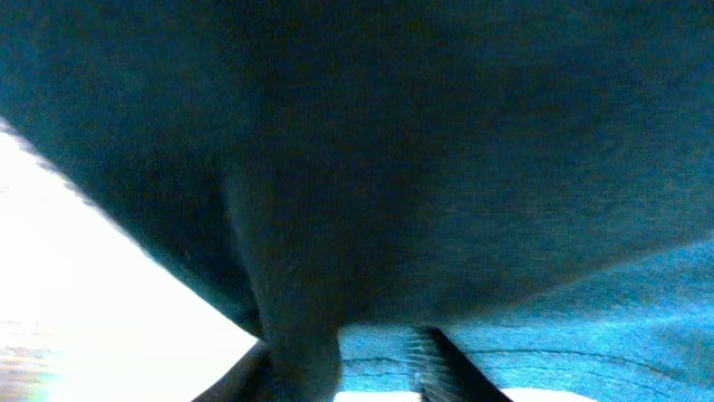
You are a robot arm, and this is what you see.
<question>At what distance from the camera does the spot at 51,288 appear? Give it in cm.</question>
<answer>That's 9 cm.</answer>
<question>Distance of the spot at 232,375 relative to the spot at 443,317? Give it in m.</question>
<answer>Somewhere around 0.06 m.</answer>
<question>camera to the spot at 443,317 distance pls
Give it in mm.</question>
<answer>Close to 96 mm.</answer>
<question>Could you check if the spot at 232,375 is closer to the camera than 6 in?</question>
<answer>yes</answer>
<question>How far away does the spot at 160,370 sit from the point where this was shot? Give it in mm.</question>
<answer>114 mm or so.</answer>
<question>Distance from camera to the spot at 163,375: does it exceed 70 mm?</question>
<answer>yes</answer>
